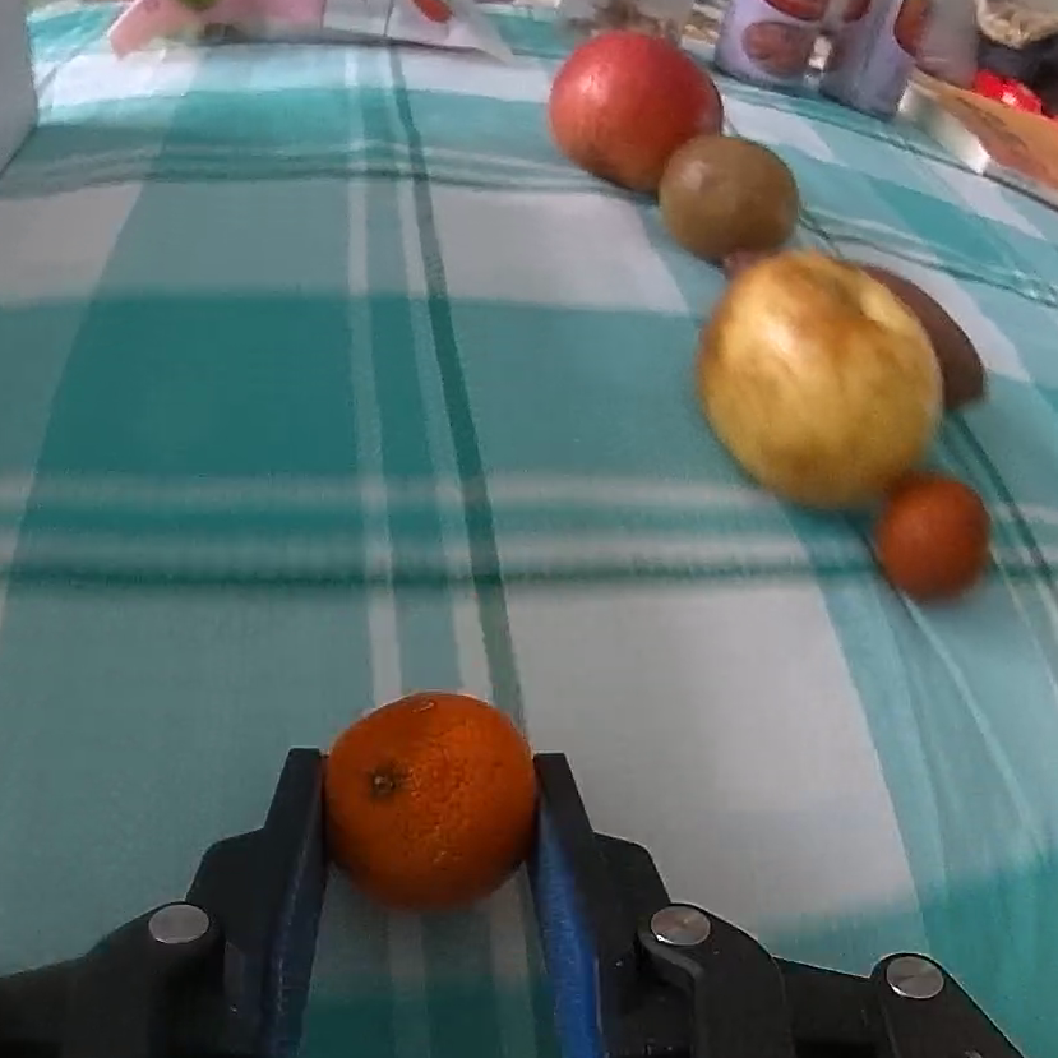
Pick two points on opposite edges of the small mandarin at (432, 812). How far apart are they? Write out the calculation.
Physical size ≈ 3.2 cm
Edge pixels: (423, 694), (440, 910)
Size in pixels = √((440 − 423)² + (910 − 694)²) = 217 px
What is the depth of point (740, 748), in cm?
14.4
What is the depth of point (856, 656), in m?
0.159
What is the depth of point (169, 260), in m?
0.218
